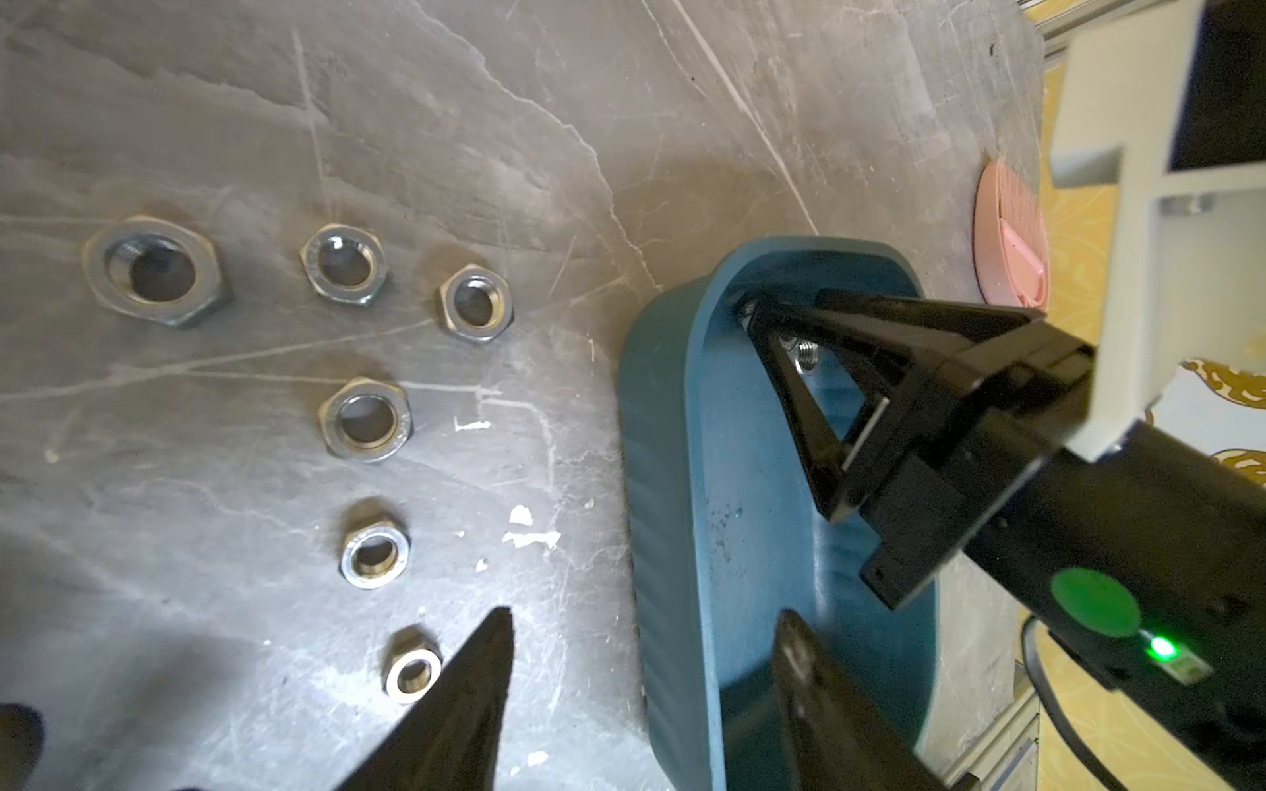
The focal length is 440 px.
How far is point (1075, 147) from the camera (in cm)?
10.1
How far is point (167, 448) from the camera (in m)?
0.12
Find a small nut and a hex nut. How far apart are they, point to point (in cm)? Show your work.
Small nut: at (477, 300), depth ≈ 16.2 cm
Hex nut: at (376, 545), depth ≈ 14.6 cm
Difference in the image plane ≈ 8.3 cm
Depth difference = 16.2 - 14.6 = 1.6 cm
Straight-line distance = √(difference in the image plane² + depth difference²) = √(8.3² + 1.6²) = 8.5 cm
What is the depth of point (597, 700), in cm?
19.7
